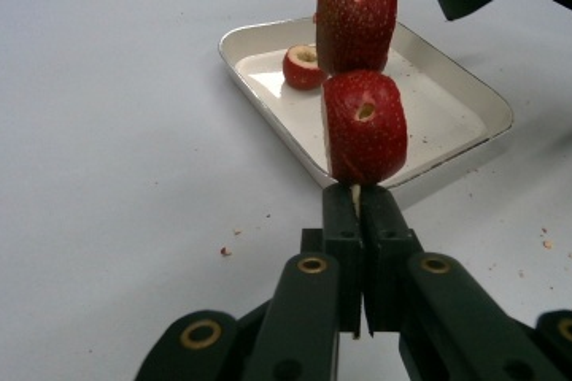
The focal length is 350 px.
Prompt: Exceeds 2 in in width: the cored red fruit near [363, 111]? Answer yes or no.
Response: No

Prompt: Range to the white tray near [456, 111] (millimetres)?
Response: Around 234 mm.

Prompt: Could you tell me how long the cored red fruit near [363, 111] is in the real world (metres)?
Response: 0.030 m end to end.

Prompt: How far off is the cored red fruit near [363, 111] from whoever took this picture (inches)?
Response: Approximately 3.4 in.

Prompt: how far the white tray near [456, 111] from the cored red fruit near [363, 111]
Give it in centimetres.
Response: About 17.3 cm, straight-line.

